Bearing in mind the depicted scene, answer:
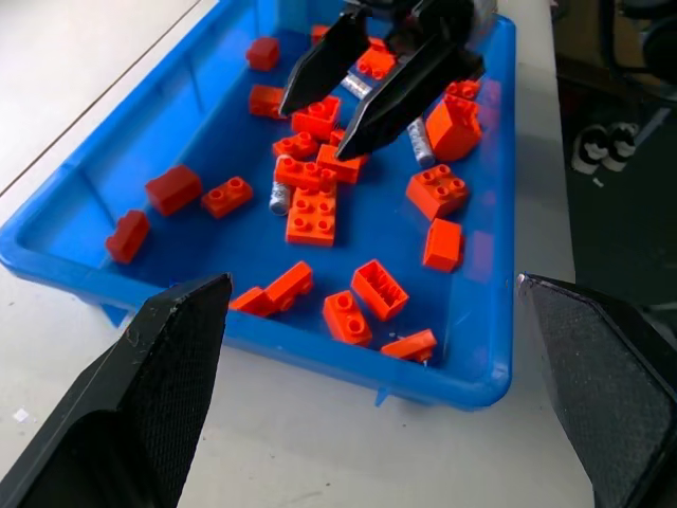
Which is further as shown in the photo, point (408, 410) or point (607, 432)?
point (408, 410)

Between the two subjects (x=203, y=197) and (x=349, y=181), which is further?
(x=349, y=181)

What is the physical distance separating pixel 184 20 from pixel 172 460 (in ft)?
1.372

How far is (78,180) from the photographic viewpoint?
204 millimetres

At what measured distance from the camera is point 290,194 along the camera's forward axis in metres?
0.269

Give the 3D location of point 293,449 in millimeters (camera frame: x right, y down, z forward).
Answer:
(-21, 92, 197)

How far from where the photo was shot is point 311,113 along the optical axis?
0.302 m

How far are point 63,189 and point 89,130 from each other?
109 millimetres

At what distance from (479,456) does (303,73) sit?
0.225 metres

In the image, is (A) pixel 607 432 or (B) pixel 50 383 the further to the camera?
(B) pixel 50 383

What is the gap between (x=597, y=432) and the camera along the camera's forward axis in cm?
7.0

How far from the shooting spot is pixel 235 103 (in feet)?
1.066

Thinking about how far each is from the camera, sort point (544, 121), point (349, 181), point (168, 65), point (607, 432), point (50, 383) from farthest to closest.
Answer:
point (544, 121), point (349, 181), point (168, 65), point (50, 383), point (607, 432)

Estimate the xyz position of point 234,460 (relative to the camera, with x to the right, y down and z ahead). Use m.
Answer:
(-0.048, 0.094, 0.191)

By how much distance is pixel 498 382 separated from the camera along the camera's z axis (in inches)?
6.61

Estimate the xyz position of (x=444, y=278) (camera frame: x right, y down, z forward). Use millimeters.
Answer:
(66, 14, 260)

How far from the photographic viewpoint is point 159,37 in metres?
0.360

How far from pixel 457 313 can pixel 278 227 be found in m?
0.120

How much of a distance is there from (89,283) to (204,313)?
118 mm

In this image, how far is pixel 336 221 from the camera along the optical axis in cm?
27.4

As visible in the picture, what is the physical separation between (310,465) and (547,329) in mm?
147

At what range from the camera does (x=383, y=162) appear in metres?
0.310

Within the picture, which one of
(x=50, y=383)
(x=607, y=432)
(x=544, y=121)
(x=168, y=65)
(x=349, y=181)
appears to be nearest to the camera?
(x=607, y=432)
